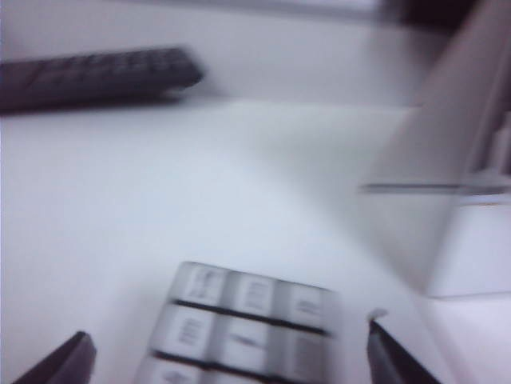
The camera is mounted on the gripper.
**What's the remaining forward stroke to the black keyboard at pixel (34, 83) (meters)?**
About 0.255 m

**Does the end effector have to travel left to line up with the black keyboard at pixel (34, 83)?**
Yes

